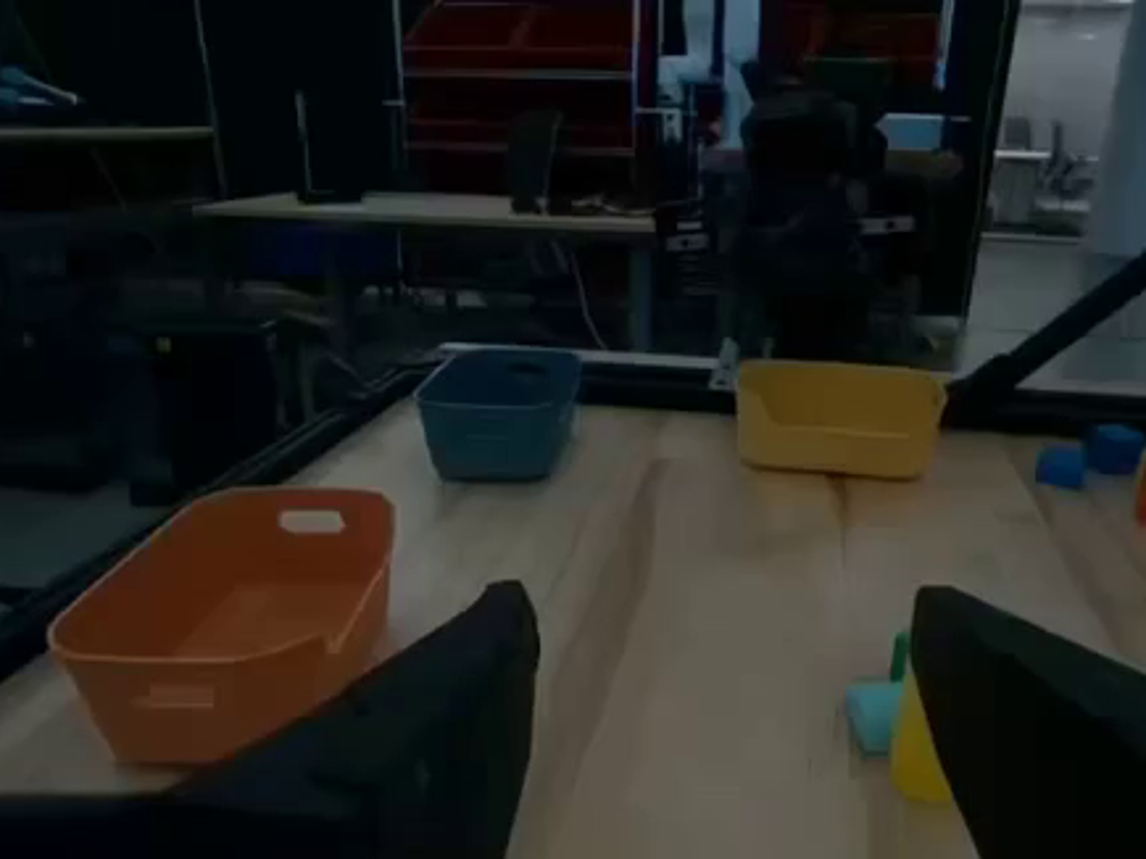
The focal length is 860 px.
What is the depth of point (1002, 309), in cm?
309.2
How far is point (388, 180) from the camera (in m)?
3.245
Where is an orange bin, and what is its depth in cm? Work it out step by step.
Pixel: (225, 628)
Opposite edges: (87, 704), (394, 520)
Size in the image = √((394 − 87)² + (704 − 520)²) = 358 px
Physical size ≈ 15.7 cm
Depth = focal length × physical size / size in the image = 860 × 15.7 / 358 = 37.7 cm
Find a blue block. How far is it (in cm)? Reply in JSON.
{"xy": [1063, 457], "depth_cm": 62.2}
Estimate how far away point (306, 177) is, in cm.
317.2
